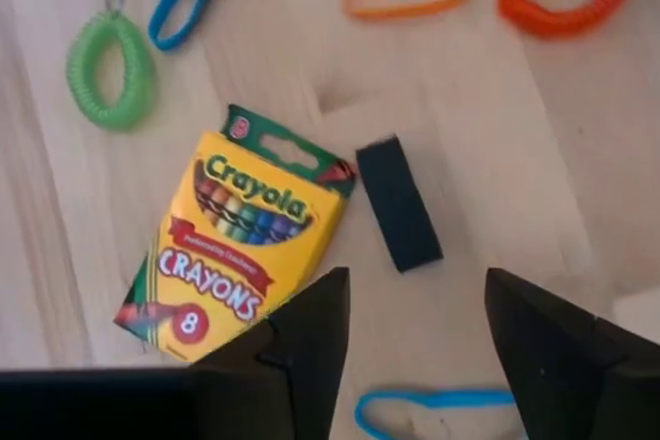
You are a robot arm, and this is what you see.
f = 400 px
You're looking through the wrist camera. How would you move to aim straight at the orange coil at pixel column 565, row 23 in cm? Roughly is fine. Reply in plain English.
=> Correction is 6 cm right and 7 cm up.
Do you know how far the fingertips are from the crayon box at pixel column 249, row 220 in cm? Roughly is fine. Reply in plain English.
=> It measures 9 cm.
Approach-axis distance from fingertips to the orange coil at pixel column 565, row 23, please. Give it in cm. Roughly is fine. Reply in plain English.
=> I'd say 9 cm.
